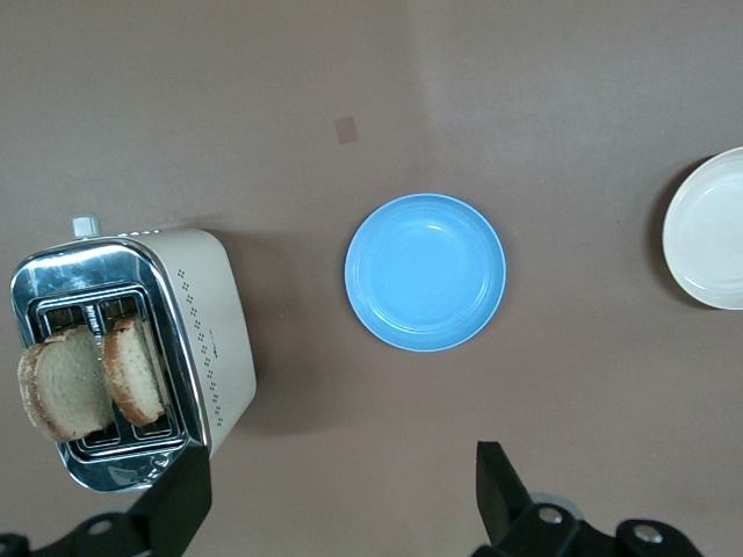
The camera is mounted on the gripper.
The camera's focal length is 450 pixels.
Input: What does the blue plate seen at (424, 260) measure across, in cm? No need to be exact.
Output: roughly 20 centimeters
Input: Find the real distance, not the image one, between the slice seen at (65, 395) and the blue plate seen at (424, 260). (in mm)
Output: roughly 403 millimeters
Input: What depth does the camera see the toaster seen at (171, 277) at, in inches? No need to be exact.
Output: roughly 17 inches
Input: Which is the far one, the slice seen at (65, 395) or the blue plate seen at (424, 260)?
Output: the blue plate
